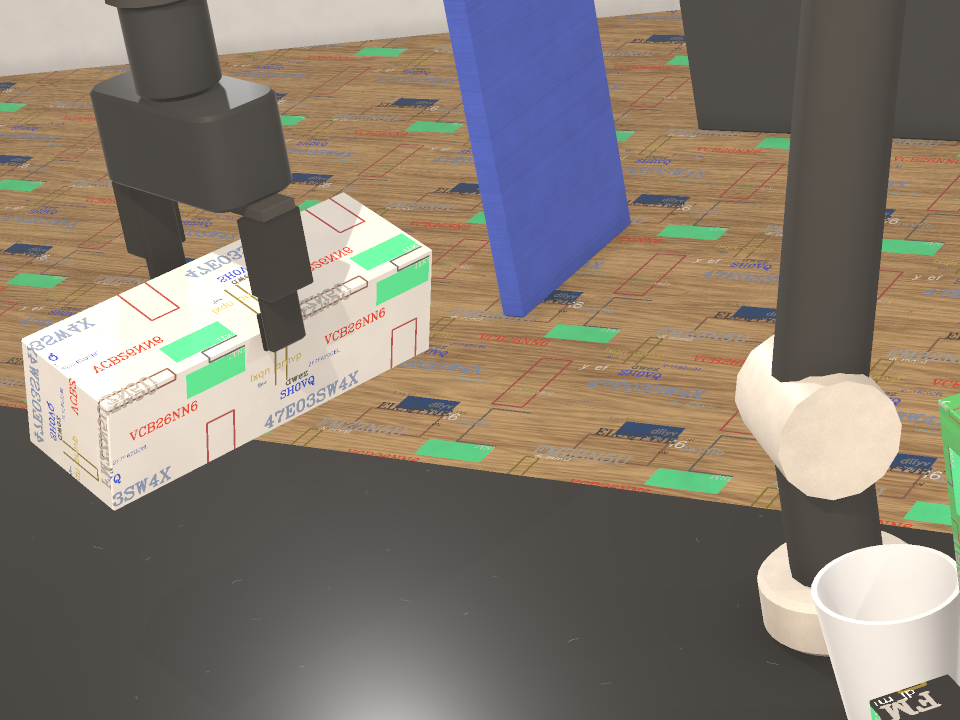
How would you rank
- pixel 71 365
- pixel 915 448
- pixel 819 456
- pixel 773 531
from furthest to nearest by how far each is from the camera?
pixel 915 448, pixel 773 531, pixel 819 456, pixel 71 365

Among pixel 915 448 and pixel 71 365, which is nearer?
pixel 71 365

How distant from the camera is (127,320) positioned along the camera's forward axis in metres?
1.259

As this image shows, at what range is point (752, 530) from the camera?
61.32 inches

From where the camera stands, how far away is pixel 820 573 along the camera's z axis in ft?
4.305

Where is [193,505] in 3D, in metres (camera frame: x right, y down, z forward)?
(-0.199, 0.101, 1.724)

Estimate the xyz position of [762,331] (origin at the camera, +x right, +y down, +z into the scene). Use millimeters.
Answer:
(401, -40, 3515)

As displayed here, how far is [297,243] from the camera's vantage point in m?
1.232

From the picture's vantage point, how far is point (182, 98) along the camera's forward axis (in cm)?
122.3

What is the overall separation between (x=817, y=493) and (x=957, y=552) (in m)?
0.145

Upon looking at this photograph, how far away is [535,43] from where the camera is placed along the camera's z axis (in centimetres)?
365.4

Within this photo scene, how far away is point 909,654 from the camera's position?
4.158 feet

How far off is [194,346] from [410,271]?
0.135 meters

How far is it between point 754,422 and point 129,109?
1.304 ft

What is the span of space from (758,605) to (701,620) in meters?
0.036

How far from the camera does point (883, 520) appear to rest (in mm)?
2989

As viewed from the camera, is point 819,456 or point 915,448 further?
point 915,448

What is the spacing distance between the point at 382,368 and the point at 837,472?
25.8 centimetres

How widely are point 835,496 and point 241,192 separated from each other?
0.385m

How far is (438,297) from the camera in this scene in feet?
12.551

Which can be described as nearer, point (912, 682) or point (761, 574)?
point (912, 682)

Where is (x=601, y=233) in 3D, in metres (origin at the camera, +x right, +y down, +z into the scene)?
(0.190, -0.197, 3.867)

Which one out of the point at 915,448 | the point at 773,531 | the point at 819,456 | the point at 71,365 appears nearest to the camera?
the point at 71,365
